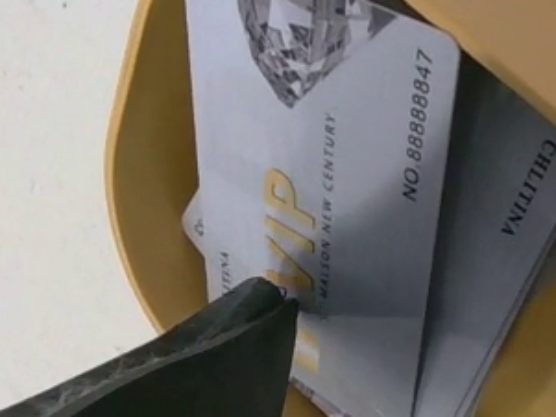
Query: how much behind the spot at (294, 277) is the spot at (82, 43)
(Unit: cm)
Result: 9.1
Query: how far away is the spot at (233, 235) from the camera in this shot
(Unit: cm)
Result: 15.9
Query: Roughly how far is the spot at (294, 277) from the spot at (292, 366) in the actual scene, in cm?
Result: 2.4
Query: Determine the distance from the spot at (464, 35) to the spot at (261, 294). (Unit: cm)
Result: 6.0
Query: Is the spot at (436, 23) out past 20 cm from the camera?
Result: no
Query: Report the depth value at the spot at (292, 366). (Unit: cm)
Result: 16.6
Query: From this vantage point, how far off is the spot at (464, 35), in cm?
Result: 10.4
